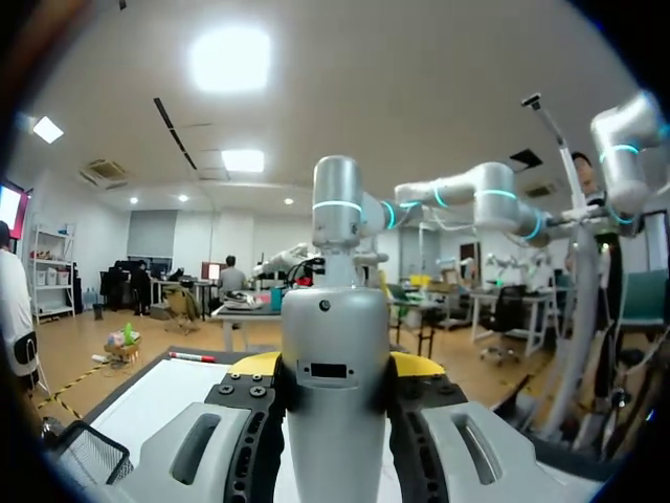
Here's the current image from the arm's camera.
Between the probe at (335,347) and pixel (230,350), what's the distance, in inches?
59.3 inches
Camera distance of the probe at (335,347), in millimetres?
77 millimetres
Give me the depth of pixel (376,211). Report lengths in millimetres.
523 millimetres
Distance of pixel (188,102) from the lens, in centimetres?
138.6 centimetres
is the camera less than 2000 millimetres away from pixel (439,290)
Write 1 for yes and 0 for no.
0
